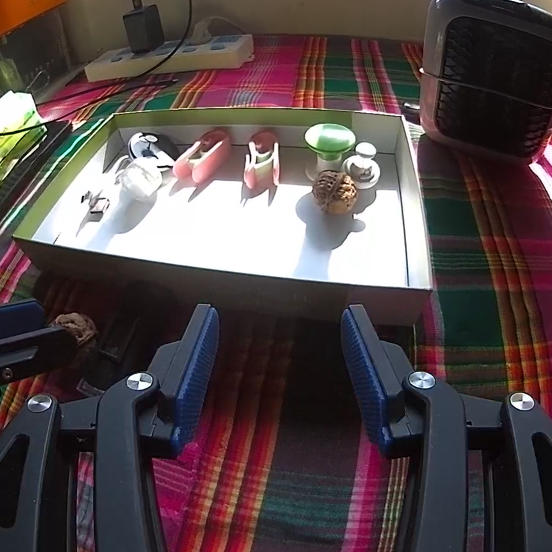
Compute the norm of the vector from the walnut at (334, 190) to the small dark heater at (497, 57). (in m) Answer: Roughly 0.156 m.
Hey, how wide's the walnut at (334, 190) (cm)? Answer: Approximately 2.7 cm.
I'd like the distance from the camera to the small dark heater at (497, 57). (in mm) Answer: Close to 187 mm.
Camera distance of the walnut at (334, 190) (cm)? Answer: Depth: 20.3 cm.
